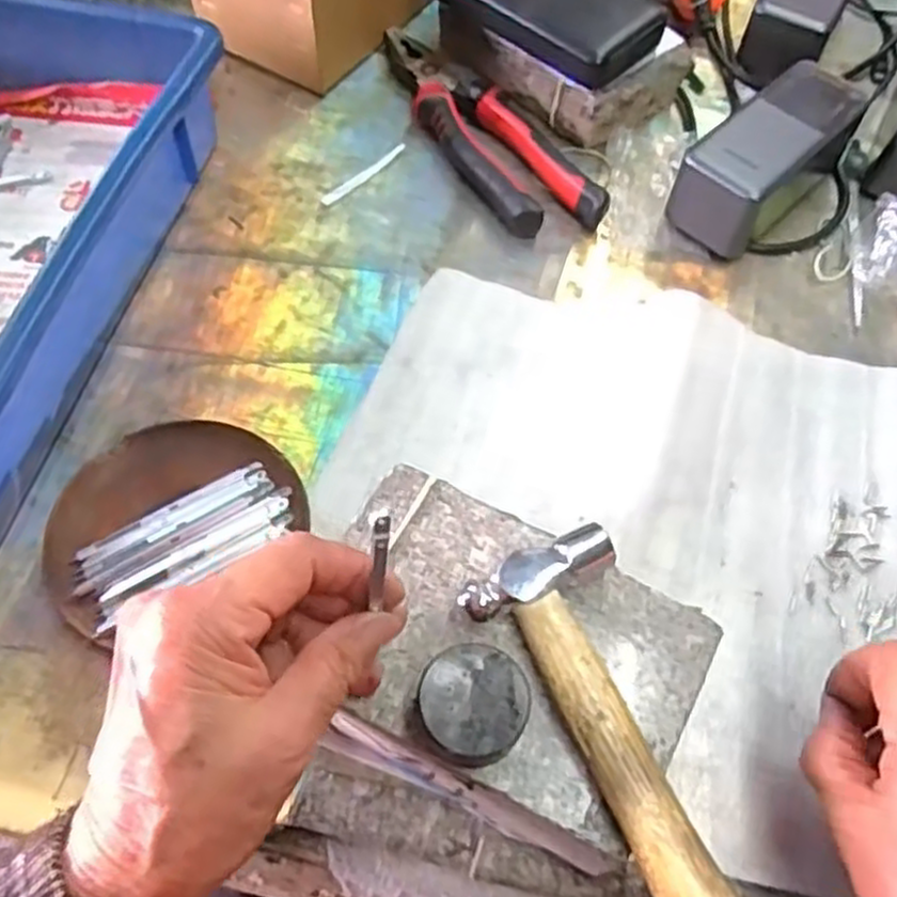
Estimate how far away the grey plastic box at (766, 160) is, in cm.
49.7
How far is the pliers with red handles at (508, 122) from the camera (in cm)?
52.5
